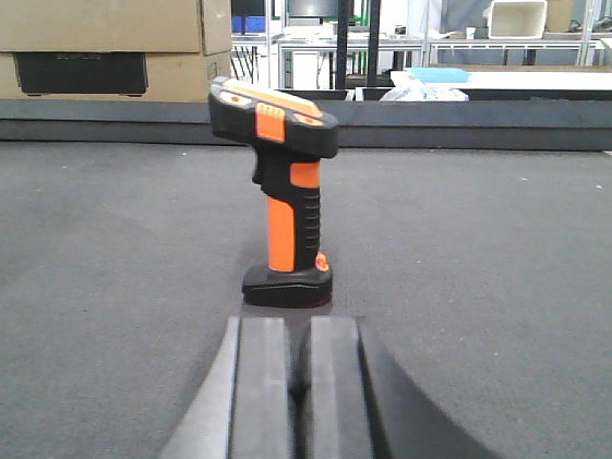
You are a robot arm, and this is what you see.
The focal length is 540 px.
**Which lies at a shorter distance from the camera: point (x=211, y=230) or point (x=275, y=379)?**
Point (x=275, y=379).

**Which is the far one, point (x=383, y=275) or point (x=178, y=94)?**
Point (x=178, y=94).

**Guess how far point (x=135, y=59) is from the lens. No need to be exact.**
About 99 cm.

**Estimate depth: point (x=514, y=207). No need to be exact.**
About 68 cm.

